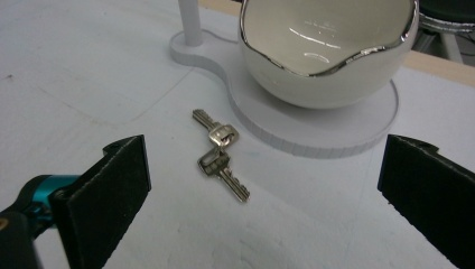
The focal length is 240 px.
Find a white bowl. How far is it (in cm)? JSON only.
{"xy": [324, 45], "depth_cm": 24.7}
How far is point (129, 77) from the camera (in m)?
0.267
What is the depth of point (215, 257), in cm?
15.9
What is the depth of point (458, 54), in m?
1.288
